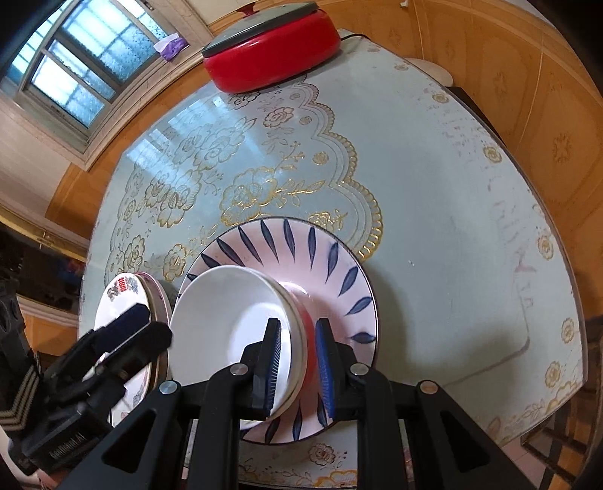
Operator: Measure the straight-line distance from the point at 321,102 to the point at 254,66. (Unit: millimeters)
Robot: 173
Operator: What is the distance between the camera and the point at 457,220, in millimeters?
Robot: 179
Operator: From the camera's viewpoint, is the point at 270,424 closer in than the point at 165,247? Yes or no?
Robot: Yes
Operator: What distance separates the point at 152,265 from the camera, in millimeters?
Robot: 321
